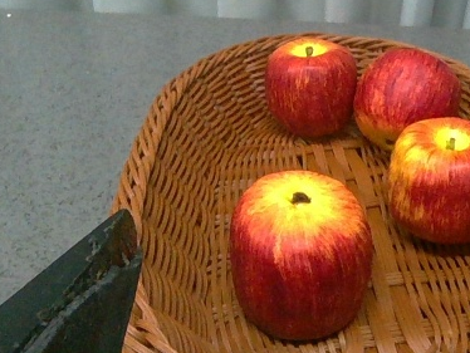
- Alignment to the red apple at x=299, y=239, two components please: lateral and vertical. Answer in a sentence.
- The gripper is lined up with the red apple at x=299, y=239 once it moves 0.6 centimeters to the left and 8.3 centimeters down.
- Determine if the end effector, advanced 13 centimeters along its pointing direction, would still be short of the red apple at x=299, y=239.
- no
